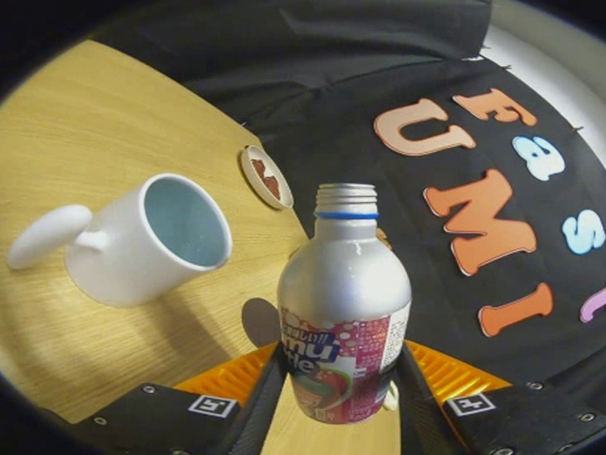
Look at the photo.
- Width of the silver aluminium bottle please. Tell me briefly.
- About 6.0 cm, judging by the image.
- Any idea how far the silver aluminium bottle at pixel [343, 291] is from the white cup at pixel [146, 241]? Tell me briefly.
- Approximately 10.1 cm.
